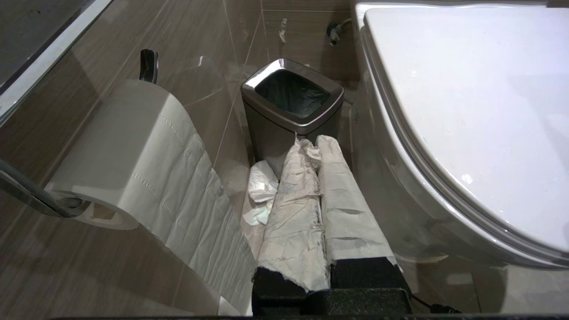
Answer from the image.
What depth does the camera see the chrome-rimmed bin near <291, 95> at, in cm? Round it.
79
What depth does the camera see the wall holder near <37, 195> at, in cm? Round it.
16
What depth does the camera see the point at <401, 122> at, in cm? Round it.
43
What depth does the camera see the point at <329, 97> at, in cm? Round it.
68
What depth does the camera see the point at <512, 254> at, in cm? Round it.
33
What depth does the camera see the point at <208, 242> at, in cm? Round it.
33
